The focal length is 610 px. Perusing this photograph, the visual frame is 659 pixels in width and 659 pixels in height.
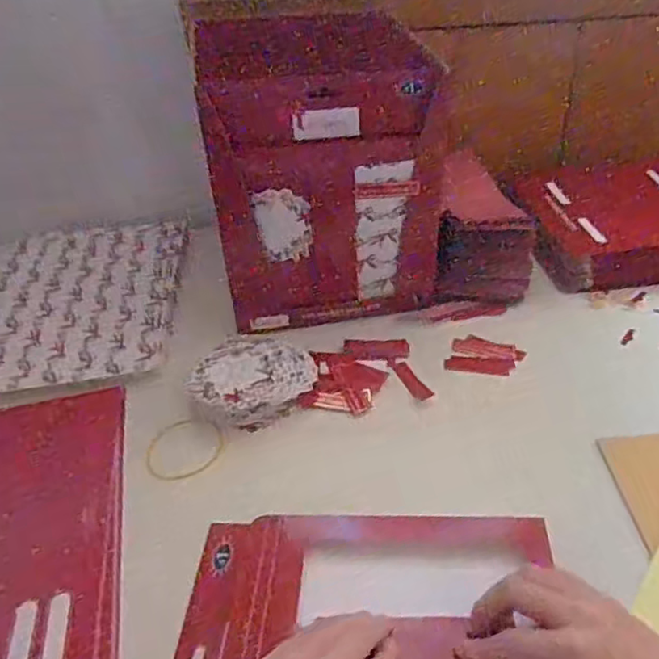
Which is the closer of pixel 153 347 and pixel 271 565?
pixel 271 565

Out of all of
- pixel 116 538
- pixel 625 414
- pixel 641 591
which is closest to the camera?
pixel 641 591

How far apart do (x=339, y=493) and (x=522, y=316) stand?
11.24 inches

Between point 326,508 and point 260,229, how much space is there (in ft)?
0.802

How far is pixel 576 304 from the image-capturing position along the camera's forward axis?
633 millimetres

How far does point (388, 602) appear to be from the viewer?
15.49 inches

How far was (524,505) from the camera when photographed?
0.432 metres

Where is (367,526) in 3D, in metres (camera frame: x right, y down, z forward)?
(0.028, 0.140, 0.435)

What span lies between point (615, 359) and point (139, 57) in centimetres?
65.4

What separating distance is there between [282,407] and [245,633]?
0.605 feet

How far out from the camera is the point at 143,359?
57.5cm

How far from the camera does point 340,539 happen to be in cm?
42.8

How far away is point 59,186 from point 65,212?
3.4 cm

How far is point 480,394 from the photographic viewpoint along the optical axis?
20.78 inches

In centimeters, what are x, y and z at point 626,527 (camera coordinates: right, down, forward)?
(21.4, 14.2, 42.1)

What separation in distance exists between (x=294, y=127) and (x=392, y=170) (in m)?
0.093

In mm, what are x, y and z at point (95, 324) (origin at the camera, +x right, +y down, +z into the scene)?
(-224, -6, 614)

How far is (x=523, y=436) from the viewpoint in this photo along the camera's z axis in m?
0.484

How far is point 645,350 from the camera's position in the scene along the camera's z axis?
56.6cm

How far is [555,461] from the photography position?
1.516 ft

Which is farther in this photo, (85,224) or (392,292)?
(85,224)

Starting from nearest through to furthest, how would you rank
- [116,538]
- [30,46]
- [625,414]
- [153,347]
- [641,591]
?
[641,591]
[116,538]
[625,414]
[153,347]
[30,46]

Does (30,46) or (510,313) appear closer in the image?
(510,313)
